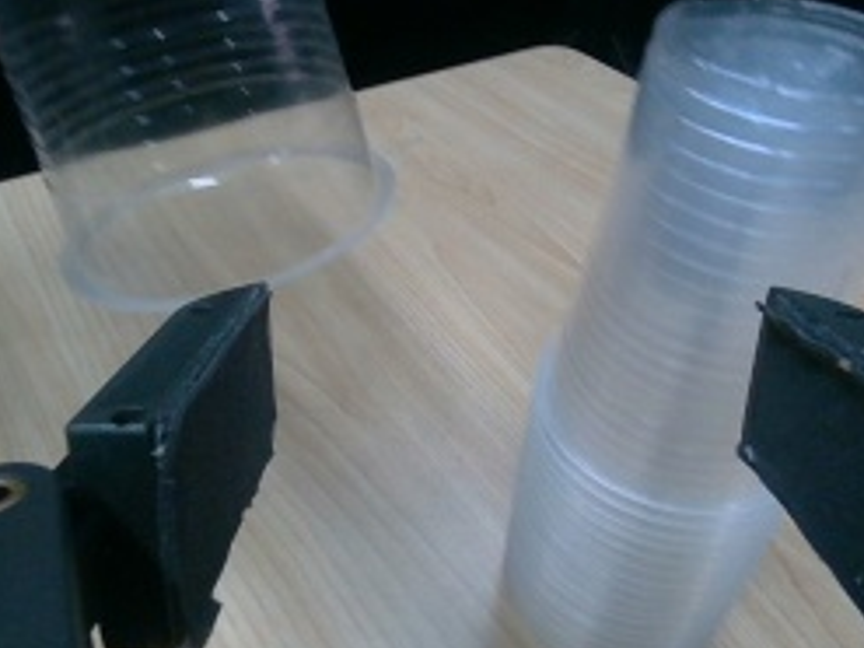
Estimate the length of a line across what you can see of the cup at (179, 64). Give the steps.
Physical size ≈ 5.6 cm
Edge pixels: (21, 116), (324, 18)
Apparent size = √((324 − 21)² + (116 − 18)²) = 318 px
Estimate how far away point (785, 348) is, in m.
0.09
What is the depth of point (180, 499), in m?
0.07
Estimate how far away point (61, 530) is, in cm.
6.2
